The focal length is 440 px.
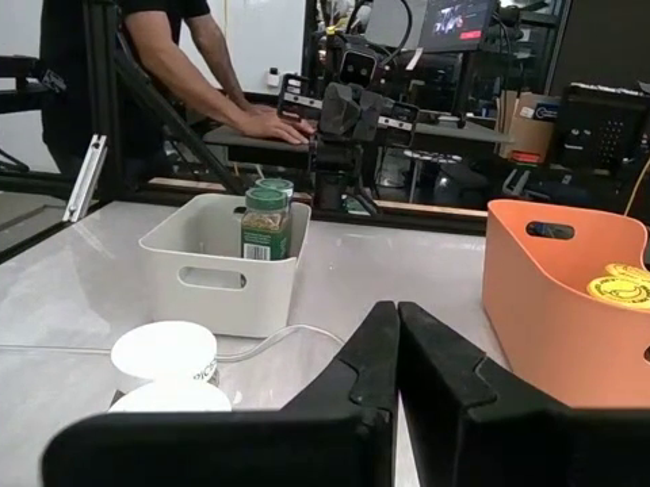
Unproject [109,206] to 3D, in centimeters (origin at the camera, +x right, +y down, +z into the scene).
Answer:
(-35.1, -6.1, 74.0)

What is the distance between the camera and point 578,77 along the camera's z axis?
8.634ft

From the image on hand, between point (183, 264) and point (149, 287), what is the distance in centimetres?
4.4

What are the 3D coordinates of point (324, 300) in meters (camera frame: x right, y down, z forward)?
(0.000, 0.065, 0.500)

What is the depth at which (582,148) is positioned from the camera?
2428mm

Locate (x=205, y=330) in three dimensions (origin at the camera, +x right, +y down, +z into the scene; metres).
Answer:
(-0.058, 0.043, 0.219)

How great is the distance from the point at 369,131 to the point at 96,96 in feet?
1.446

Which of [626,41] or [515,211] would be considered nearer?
[515,211]

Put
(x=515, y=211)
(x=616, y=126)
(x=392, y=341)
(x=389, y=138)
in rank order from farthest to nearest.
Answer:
1. (x=616, y=126)
2. (x=389, y=138)
3. (x=515, y=211)
4. (x=392, y=341)

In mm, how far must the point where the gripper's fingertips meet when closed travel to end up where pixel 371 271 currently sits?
483

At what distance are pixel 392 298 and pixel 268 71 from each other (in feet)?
8.913

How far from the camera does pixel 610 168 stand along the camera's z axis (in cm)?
245.0

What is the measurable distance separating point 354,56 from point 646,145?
2.605 meters

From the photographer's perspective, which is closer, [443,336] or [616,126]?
[443,336]

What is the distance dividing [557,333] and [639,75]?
10.109ft

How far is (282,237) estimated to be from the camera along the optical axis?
47.4 cm

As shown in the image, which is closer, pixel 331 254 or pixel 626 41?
pixel 331 254

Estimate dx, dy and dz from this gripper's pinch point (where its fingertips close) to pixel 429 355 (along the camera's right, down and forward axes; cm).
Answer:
(0.0, 0.0, -3.4)

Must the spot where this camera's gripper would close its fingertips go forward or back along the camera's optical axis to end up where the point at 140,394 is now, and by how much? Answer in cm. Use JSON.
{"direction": "forward", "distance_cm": 6.7}

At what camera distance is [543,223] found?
51.4 cm

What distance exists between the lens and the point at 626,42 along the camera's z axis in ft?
8.279

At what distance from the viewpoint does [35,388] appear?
338 mm

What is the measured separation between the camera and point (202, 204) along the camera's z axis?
525 mm

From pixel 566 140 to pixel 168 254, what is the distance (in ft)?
8.602

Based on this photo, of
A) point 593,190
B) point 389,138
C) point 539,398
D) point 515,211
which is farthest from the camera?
point 593,190

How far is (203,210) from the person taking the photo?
20.79 inches

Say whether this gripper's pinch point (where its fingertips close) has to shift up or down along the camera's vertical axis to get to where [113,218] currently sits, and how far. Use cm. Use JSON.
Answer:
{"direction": "up", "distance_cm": 5.7}
